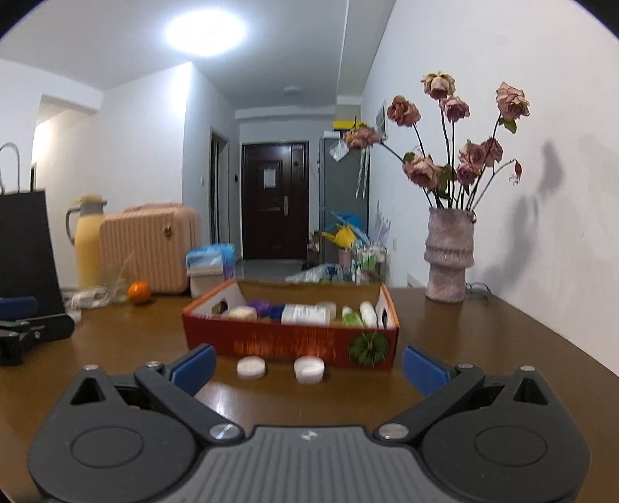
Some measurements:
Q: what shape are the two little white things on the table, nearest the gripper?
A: short round cylinders
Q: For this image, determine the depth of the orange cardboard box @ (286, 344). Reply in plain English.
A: It's about 1.3 feet away.
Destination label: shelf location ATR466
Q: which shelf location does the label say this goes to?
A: It goes to shelf location ATR466.
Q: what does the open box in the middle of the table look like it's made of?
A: It looks like it's made of cardboard.
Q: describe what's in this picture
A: A gripper's two dark fingers reach over a brown table holding an open box of assorted items, a vase of dried-looking pink flowers, a pink ribbed case and a yellow jug, with a dark door in the background.
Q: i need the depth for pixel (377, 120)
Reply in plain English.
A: About 7.6 feet from the camera.
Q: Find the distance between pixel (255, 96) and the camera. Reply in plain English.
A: That's 12.0 feet.
